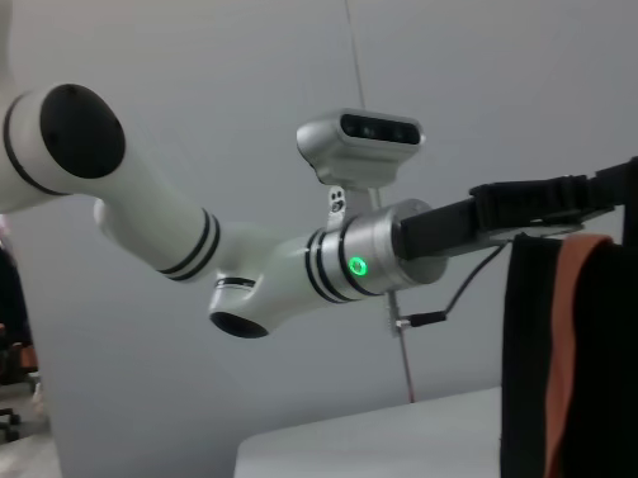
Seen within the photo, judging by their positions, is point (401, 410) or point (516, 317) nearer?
point (516, 317)

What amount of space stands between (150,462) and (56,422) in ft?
0.354

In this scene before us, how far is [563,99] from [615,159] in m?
0.086

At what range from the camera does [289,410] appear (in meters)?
0.832

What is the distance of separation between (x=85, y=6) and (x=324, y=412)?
49.4 centimetres

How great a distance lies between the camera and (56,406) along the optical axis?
2.676ft

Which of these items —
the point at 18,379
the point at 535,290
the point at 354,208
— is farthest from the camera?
the point at 18,379

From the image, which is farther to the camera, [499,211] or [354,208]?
[354,208]

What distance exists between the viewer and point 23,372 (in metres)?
4.248

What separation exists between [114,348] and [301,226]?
237mm

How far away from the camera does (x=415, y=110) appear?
32.26 inches

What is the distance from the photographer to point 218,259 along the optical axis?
0.580m

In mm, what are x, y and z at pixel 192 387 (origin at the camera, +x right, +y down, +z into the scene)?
(-137, 160, 824)

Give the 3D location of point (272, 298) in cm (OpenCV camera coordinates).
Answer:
(-3.5, 4.4, 56.7)

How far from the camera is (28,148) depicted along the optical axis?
44.9cm

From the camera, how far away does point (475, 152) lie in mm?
827

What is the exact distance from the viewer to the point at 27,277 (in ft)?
2.642

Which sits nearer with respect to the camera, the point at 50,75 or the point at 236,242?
the point at 236,242

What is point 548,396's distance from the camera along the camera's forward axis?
37.4 cm

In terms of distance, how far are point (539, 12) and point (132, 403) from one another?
60.0cm

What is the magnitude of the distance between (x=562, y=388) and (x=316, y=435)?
463mm

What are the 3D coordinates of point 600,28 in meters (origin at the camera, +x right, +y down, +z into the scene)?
(0.297, -0.223, 0.829)

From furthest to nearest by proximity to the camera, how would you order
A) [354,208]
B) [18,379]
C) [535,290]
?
[18,379] → [354,208] → [535,290]
